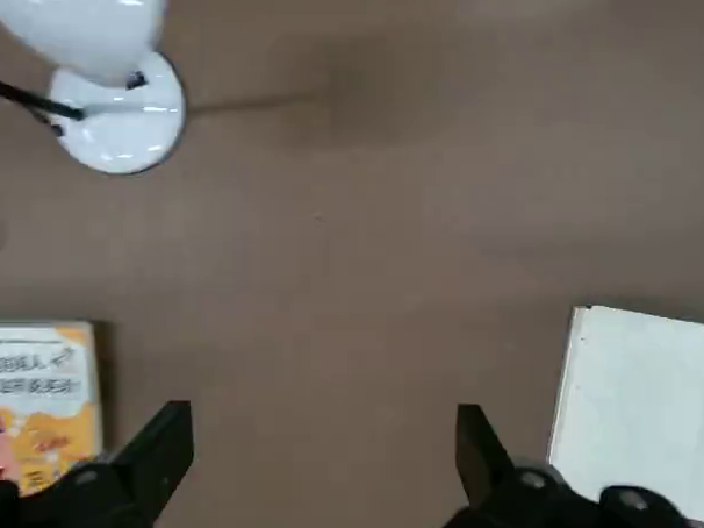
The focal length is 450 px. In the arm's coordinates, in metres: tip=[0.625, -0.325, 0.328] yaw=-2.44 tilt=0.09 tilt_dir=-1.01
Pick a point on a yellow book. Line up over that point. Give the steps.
Yellow book: at (37, 379)
Where the gripper would land: (344, 298)
Offset right in the picture ≈ -0.319 m
Offset up in the picture ≈ -0.081 m
Picture right, in the arm's axes = (cos(yaw), sin(yaw)) = (cos(-2.44), sin(-2.44)) = (-0.764, -0.645)
Picture up, in the arm's axes = (-sin(yaw), cos(yaw)) = (0.645, -0.764)
Move = offset right × picture right + offset up × picture up = -0.319 × (-0.764, -0.645) + (-0.081) × (0.645, -0.764) = (0.191, 0.268) m
Goal = tip + move = (0.625, -0.325) + (0.191, 0.268) = (0.816, -0.057) m
Length of the move = √(0.191² + 0.268²) = 0.329 m
Lined up before moving (within 0.02 m)? 0.329 ≥ 0.02, so no
